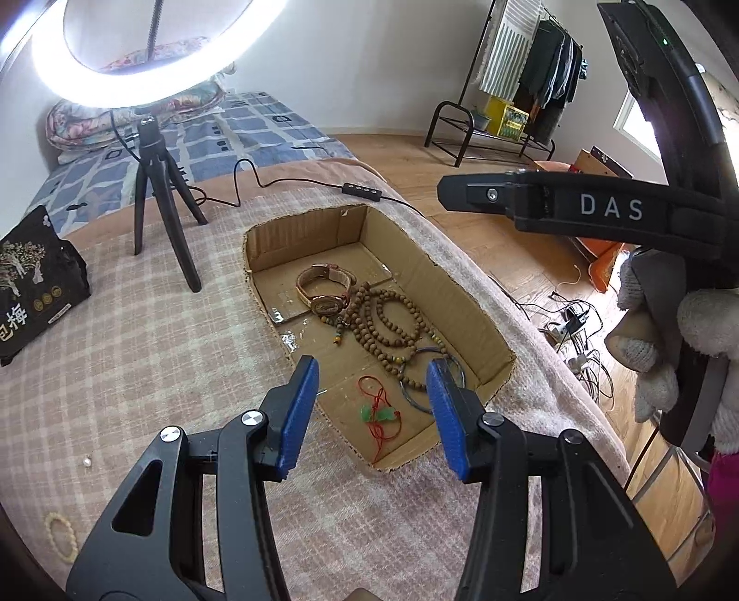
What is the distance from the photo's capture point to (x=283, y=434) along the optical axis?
7.3 centimetres

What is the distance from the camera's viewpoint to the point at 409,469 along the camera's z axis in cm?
21.1

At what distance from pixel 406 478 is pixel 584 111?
308.2 cm

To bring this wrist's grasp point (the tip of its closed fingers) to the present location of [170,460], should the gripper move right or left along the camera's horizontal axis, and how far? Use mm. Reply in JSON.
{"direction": "left", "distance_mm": 54}

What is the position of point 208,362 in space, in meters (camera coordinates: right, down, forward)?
(-0.155, 0.067, 0.235)

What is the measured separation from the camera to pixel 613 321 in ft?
3.168

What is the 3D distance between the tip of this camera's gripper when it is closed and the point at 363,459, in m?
0.073

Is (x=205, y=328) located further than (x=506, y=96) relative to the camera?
No

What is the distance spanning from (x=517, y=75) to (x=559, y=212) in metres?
2.235

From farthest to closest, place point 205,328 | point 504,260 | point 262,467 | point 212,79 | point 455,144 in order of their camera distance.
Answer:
point 455,144
point 504,260
point 212,79
point 205,328
point 262,467

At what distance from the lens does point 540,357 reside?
314 mm

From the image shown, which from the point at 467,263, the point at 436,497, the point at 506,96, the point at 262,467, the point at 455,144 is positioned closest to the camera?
the point at 262,467

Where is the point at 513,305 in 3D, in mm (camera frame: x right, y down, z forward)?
(219, 21, 398)

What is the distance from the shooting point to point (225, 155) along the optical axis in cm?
55.6

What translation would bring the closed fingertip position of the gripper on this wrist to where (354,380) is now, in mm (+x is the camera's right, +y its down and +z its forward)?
(-14, 46, 122)

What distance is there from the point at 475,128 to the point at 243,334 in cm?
198.9

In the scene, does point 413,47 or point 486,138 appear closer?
point 413,47

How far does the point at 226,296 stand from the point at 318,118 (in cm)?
160.5

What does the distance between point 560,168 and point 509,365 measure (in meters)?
1.691

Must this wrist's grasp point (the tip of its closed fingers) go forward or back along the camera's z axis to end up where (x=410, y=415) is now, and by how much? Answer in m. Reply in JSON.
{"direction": "forward", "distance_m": 0.108}

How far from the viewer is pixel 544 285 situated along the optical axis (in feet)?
3.299

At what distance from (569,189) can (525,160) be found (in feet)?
10.075

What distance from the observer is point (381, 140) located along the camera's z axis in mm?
1696

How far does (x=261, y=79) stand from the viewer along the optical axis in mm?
1114

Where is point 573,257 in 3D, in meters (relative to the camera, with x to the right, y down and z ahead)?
(1.095, -0.186, 1.241)

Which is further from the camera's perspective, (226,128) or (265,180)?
(226,128)

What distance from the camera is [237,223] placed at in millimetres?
374
